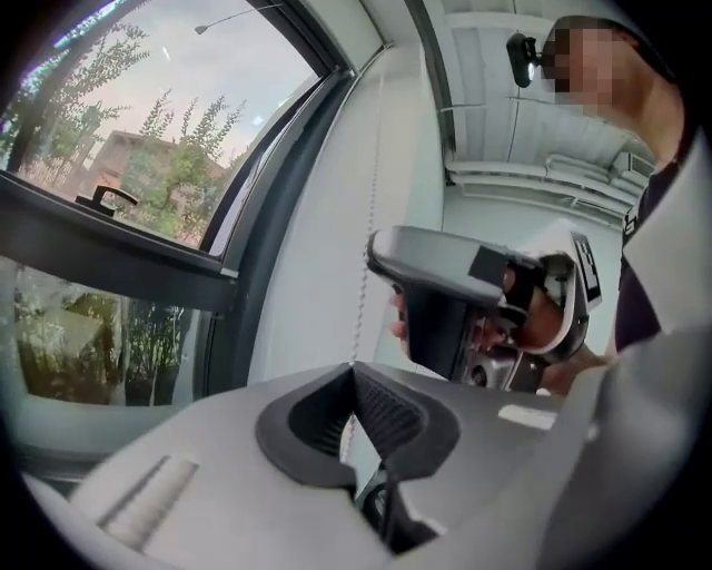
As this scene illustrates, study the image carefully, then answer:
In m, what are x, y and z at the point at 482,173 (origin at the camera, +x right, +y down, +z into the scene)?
(1.288, -1.065, 1.224)

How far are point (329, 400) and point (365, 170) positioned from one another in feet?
0.995

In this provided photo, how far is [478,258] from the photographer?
0.252 ft

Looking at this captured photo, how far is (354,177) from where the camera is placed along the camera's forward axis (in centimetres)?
25.8

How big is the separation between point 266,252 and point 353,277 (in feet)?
0.587

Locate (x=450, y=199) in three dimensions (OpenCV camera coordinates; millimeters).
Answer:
(1125, -929, 1634)

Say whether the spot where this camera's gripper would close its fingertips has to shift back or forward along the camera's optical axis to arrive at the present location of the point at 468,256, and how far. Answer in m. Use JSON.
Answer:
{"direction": "back", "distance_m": 0.031}

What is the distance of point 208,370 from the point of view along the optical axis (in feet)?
1.010

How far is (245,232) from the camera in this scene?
27.7cm

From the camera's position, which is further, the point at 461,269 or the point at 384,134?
the point at 384,134

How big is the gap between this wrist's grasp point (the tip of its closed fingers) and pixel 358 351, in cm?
8.2

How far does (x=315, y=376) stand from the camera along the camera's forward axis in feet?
0.274

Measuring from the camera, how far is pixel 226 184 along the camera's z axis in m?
0.360

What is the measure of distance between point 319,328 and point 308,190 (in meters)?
0.270

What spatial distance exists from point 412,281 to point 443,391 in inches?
2.29

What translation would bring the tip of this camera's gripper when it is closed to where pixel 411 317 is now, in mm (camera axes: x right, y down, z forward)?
(36, -27, 7)

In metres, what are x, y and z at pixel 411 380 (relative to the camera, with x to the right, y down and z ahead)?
(0.031, 0.051, 0.076)

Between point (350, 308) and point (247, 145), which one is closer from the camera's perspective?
point (350, 308)

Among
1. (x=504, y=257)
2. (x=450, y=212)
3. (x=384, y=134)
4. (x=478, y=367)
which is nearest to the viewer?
(x=504, y=257)

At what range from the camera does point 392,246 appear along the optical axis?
0.093 metres

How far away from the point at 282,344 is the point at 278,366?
0.039 m

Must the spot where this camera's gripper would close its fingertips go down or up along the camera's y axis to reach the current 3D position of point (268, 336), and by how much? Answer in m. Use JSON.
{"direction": "down", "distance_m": 0.044}

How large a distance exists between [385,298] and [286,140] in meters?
0.396

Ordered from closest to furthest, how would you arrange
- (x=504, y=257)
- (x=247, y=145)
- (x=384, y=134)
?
1. (x=504, y=257)
2. (x=384, y=134)
3. (x=247, y=145)

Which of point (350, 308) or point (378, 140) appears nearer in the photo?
point (350, 308)

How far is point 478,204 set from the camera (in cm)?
147.3

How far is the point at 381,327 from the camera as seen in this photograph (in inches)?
7.12
